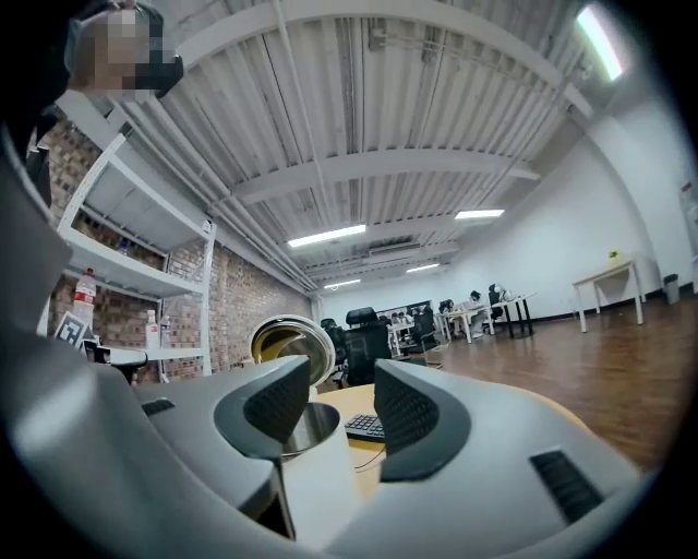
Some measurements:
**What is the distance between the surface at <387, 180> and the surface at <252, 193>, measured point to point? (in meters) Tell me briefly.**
1.79m or so.

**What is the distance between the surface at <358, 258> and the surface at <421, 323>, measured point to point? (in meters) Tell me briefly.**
2.39m or so.

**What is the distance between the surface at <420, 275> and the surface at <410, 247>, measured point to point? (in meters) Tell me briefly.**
0.95m or so.

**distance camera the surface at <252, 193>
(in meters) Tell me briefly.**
Approximately 1.58m.

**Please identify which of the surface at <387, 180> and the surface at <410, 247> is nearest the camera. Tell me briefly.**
The surface at <387, 180>, I think.

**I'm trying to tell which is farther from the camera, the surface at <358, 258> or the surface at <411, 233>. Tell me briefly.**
The more distant is the surface at <358, 258>.

